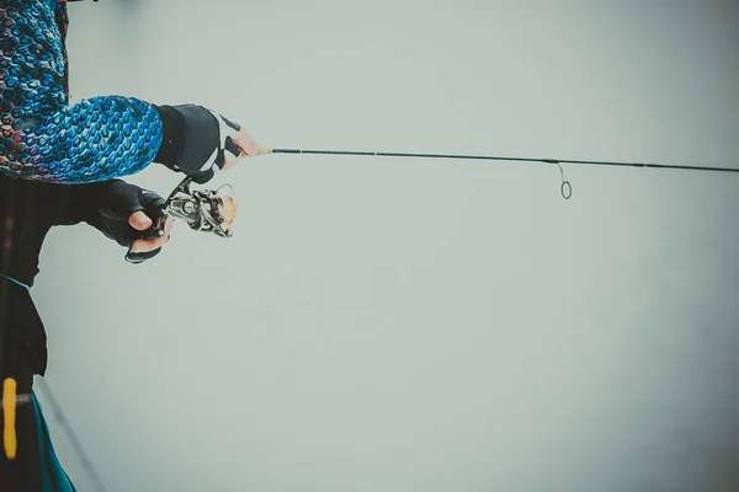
[INFO] farther one between the spinning reel and the black fingerless glove @ [196, 140]: The spinning reel
[INFO] closer to viewer the point at [155, 54] vs the point at [147, 201]: The point at [147, 201]
[INFO] depth to the point at [476, 33]: 104.1 cm
[INFO] the point at [453, 113] range from camera: 105.5 cm
[INFO] 3D distance between the spinning reel @ [195, 213] and the black fingerless glove @ [196, 140]: 13.4 cm
